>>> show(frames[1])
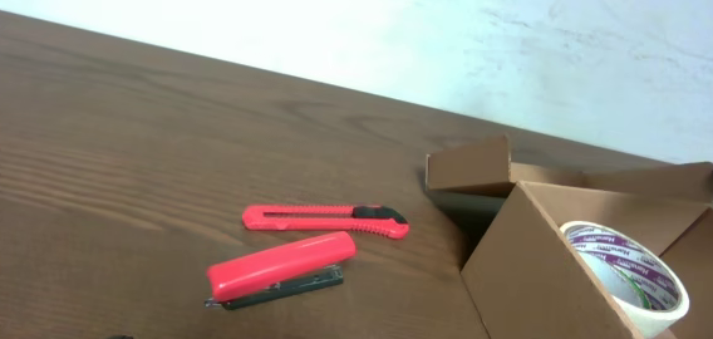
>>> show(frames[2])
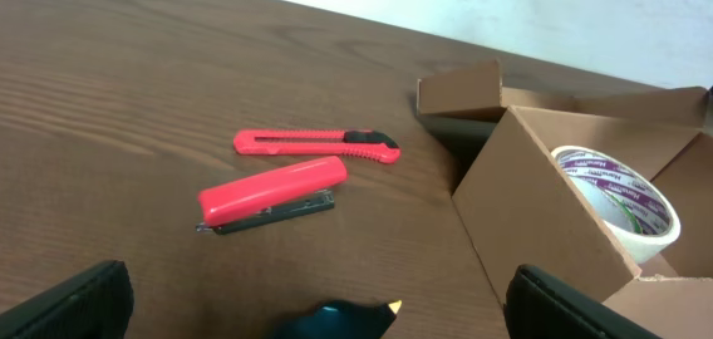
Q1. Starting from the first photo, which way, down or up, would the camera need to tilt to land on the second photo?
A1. Down.

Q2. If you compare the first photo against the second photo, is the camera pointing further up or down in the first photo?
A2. Up.

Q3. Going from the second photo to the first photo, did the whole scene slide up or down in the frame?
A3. Down.

